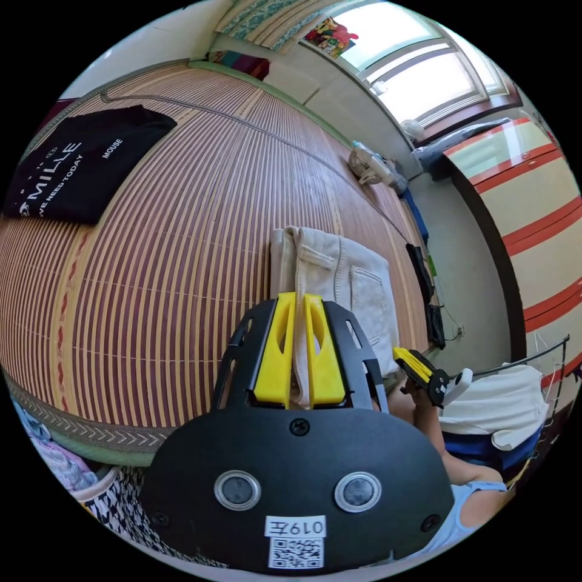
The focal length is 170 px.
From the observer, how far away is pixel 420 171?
171.8cm

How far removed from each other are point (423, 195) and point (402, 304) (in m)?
2.27

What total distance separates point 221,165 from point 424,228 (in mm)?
2295

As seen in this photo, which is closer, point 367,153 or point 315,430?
point 315,430

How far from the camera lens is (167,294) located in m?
0.20

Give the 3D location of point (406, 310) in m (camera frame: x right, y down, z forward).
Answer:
(0.566, 0.071, 0.755)

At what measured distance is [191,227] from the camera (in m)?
0.25

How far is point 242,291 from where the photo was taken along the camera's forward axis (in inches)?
11.15

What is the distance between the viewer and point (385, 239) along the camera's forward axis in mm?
825

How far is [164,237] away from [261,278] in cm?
18.4

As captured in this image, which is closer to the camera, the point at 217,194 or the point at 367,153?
the point at 217,194

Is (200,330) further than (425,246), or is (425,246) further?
(425,246)

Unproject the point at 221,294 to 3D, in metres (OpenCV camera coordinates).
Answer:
(-0.116, -0.003, 0.260)

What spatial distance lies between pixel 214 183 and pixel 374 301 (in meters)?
0.48

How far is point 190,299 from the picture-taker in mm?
226

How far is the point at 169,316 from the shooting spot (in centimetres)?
20.2

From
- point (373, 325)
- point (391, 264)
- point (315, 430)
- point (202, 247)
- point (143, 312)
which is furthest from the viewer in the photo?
point (391, 264)

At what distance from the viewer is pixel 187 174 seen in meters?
0.26

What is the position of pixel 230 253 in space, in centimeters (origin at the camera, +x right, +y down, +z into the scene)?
(-11.3, -7.6, 28.6)

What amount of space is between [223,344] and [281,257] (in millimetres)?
166

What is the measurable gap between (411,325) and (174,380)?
96.1 centimetres

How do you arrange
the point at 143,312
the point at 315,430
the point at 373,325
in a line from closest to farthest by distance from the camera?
the point at 315,430
the point at 143,312
the point at 373,325

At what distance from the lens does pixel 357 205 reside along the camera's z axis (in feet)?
2.35
